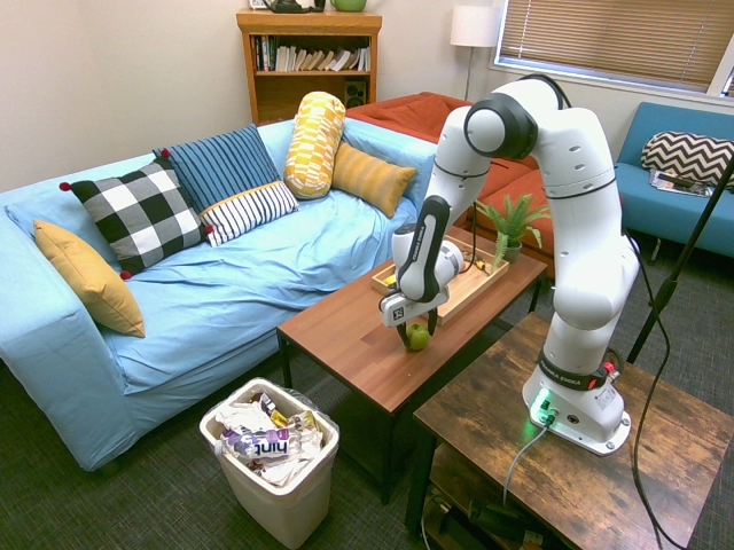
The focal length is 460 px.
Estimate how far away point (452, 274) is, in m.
1.037
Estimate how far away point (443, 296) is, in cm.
122.1
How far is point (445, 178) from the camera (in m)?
0.900
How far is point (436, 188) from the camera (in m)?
0.916
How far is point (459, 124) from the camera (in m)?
0.843
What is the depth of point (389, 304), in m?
1.147
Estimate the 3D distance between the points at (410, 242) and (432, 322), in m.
0.286
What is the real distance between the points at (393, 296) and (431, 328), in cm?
18.1
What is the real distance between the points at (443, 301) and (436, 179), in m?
0.415
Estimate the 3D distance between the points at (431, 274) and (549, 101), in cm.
39.4
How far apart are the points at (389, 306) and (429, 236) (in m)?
0.272
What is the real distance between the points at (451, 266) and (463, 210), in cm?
15.6
